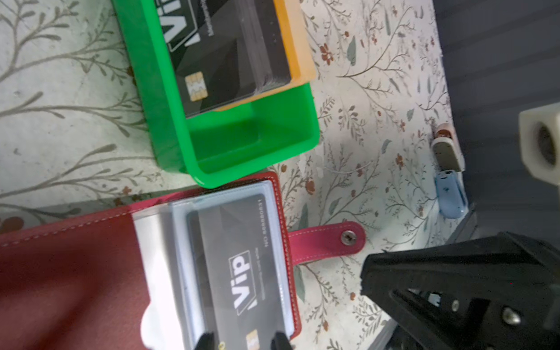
the green tray at pixel x=244, y=161 or the point at x=301, y=87 nearer to camera -> the green tray at pixel x=244, y=161
is the point at x=276, y=237 nearer to camera compared to the point at x=152, y=175
Answer yes or no. -> no
Determine whether the point at x=549, y=273 or the point at x=58, y=175 is closer to the camera. -> the point at x=58, y=175
Please tell me the depth of the point at x=44, y=50 as seen from the camera. -> roughly 0.112 meters
I'd like the distance from the camera to the point at x=465, y=273. -> roughly 0.161 meters
If I drew a straight line from the green tray at pixel x=244, y=161 to the point at x=301, y=87, how long would it be? -> roughly 0.065 meters
